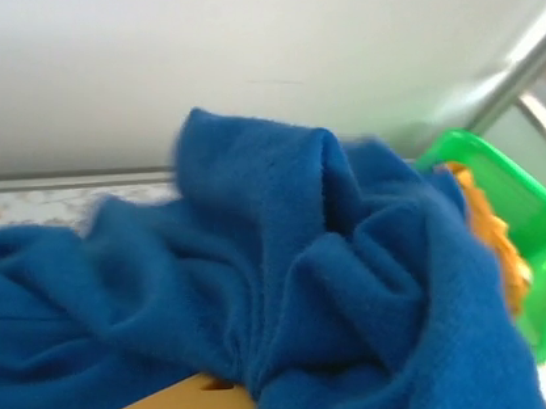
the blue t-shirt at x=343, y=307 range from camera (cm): 7.5
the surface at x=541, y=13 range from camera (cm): 74.4
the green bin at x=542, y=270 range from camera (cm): 77.3
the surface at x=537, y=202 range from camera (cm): 84.7
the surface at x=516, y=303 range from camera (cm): 70.6
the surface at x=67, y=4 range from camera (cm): 45.0
